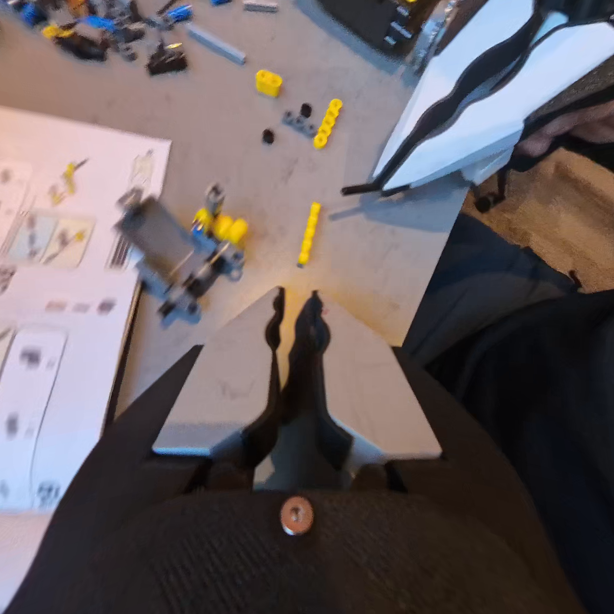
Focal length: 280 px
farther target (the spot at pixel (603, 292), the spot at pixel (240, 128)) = spot at pixel (603, 292)
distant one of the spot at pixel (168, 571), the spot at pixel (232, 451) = spot at pixel (232, 451)
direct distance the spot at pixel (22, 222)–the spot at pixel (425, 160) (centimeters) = 20.0
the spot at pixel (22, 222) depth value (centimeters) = 13.1
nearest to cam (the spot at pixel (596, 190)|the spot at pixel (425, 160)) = spot at pixel (425, 160)
